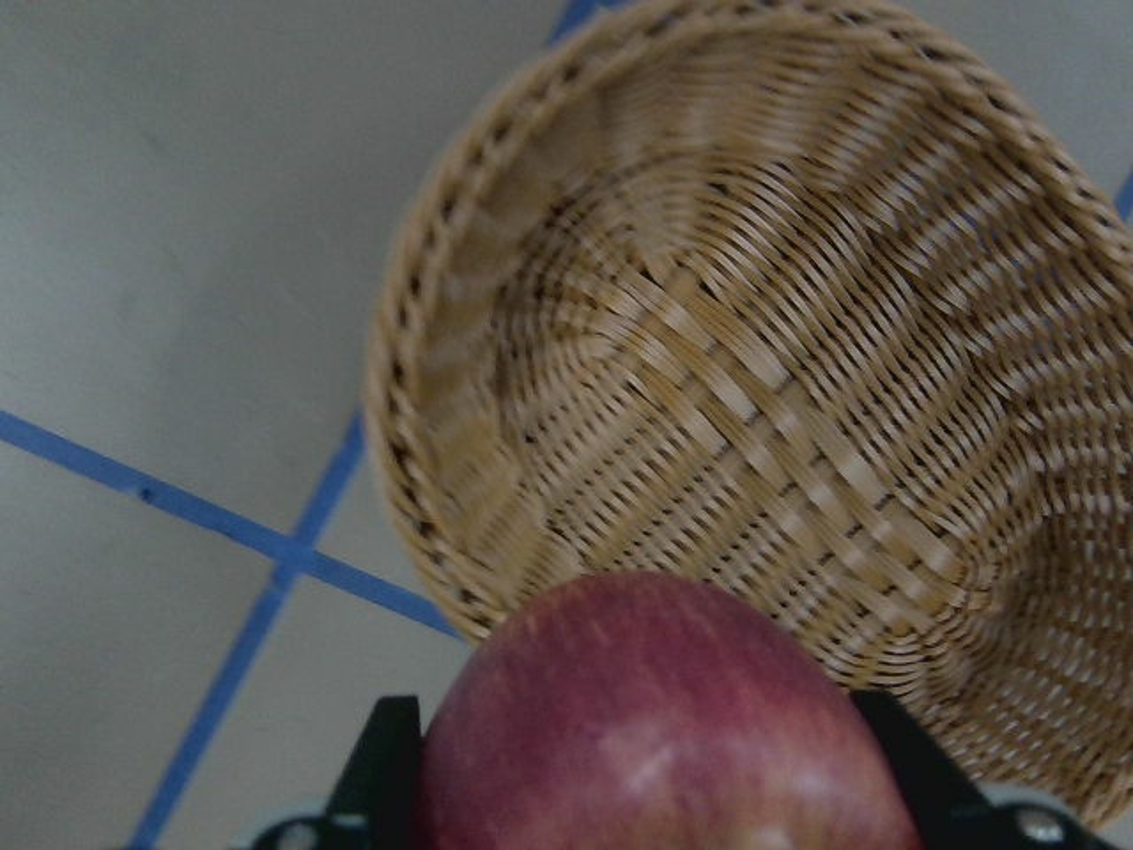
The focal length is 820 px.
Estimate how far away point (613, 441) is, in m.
0.310
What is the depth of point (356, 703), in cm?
32.4
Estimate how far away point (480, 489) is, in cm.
28.3
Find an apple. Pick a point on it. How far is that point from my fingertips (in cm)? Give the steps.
Where the fingertips would meet: pixel (630, 721), depth ≈ 16.0 cm
Apple: pixel (634, 712), depth ≈ 12.3 cm
Forward = object depth - fingertip depth = 12.3 - 16.0 = -3.7 cm
Right of the fingertips ≈ -0.2 cm
Down from the fingertips ≈ -1.5 cm
Distance = √(forward² + right² + down²) = √((-3.7)² + (-0.2)² + (-1.5)²) = 4.0 cm
